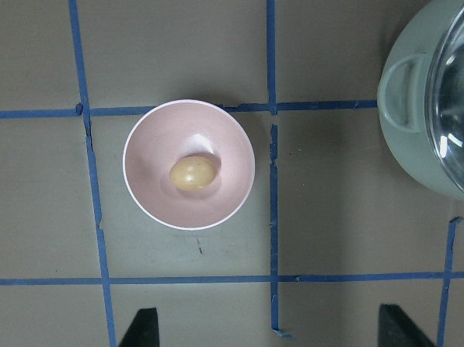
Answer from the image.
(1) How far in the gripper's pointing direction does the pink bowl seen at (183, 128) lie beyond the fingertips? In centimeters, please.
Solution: 30.0
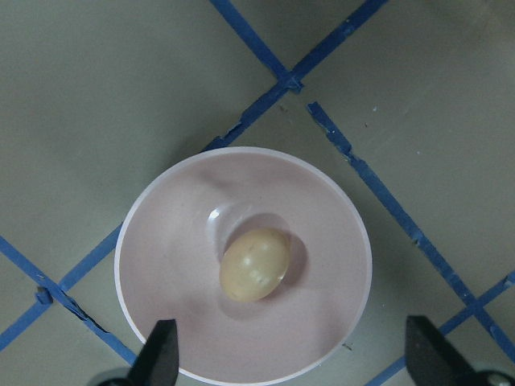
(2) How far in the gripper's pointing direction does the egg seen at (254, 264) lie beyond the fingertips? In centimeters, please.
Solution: 8.5
